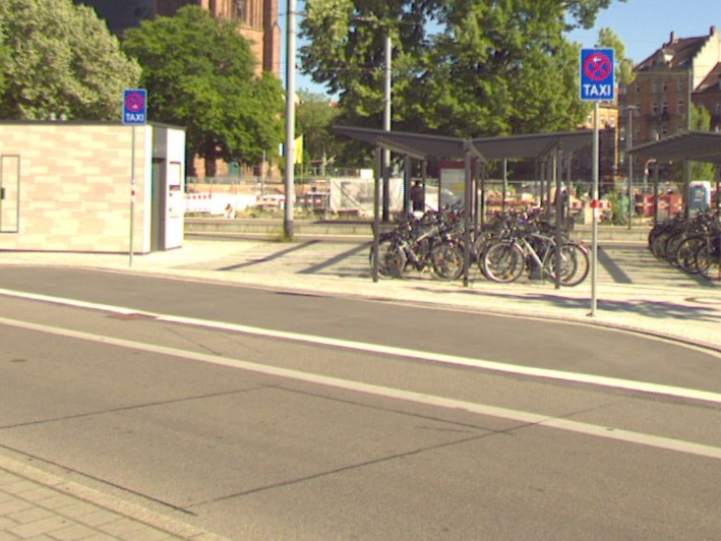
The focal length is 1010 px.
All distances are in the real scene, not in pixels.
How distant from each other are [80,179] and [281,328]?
1233cm

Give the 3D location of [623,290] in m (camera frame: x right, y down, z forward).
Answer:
(4.38, 0.31, 16.86)

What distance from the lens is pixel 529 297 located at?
1532 centimetres

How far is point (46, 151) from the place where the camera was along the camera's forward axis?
2245cm

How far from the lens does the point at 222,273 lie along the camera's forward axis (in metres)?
18.8

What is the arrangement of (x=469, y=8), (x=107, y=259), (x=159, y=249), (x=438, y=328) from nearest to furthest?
(x=438, y=328) → (x=107, y=259) → (x=159, y=249) → (x=469, y=8)

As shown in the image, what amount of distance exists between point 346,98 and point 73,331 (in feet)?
177

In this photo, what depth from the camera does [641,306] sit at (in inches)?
568

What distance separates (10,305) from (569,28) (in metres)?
51.6

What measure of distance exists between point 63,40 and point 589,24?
124 feet

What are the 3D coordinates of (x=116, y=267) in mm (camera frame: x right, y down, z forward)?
(-4679, -70, 19822)

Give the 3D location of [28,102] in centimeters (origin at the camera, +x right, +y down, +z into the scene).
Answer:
(-2303, -1138, 7067)

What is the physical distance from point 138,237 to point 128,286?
6.07 metres

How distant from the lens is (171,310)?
43.6ft

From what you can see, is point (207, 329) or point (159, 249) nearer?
point (207, 329)

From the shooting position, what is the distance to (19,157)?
888 inches

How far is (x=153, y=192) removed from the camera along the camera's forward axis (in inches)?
924

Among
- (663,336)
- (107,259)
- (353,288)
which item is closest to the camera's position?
(663,336)

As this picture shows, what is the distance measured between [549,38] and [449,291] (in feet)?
143

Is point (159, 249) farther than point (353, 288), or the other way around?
point (159, 249)

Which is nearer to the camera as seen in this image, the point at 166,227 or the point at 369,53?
the point at 166,227

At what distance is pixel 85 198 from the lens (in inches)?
881

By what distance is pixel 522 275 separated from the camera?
17203 millimetres
